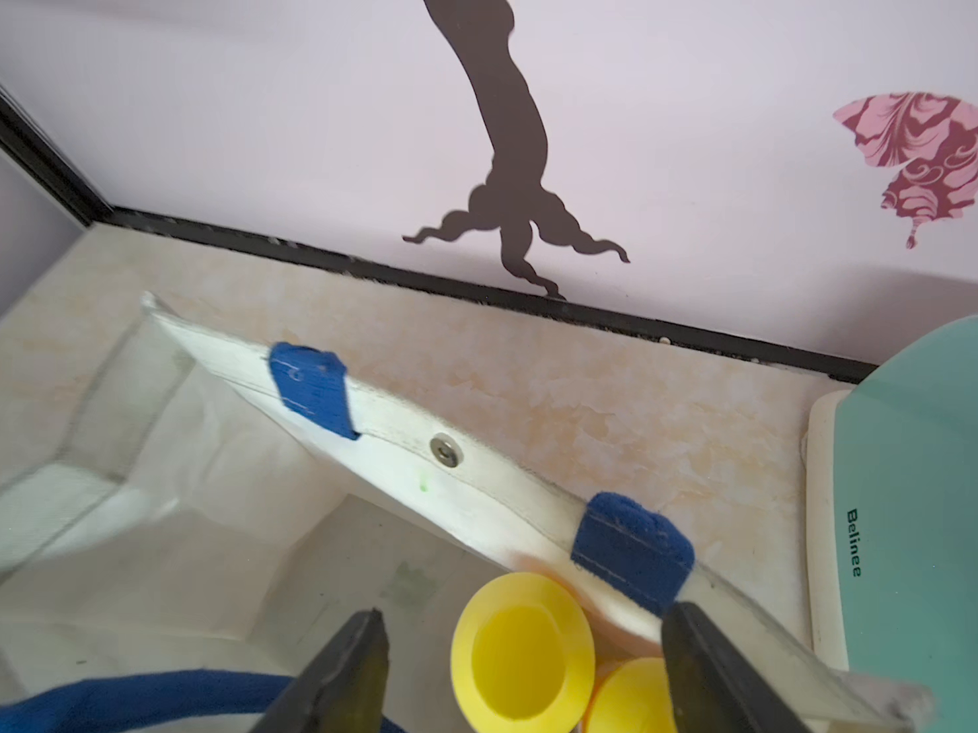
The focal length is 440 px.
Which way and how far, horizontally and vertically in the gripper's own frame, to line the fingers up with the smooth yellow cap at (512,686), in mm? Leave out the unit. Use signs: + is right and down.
[-5, 68]
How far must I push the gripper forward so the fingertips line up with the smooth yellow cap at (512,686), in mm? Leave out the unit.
30
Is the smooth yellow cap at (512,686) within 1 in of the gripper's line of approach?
no
